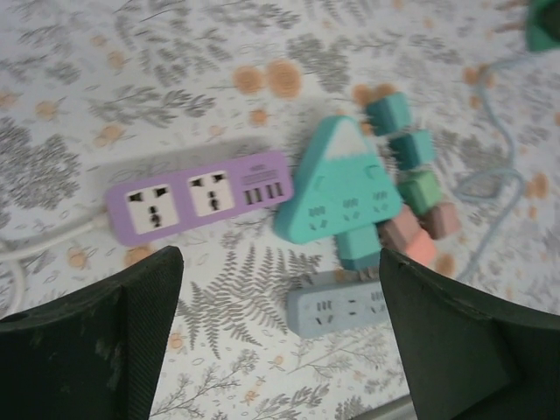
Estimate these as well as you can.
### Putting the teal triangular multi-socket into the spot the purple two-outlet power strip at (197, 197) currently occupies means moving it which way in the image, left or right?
Left.

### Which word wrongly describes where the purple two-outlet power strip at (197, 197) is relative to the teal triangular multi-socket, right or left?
Right.

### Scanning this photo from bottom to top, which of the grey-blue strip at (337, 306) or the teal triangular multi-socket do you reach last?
The teal triangular multi-socket.

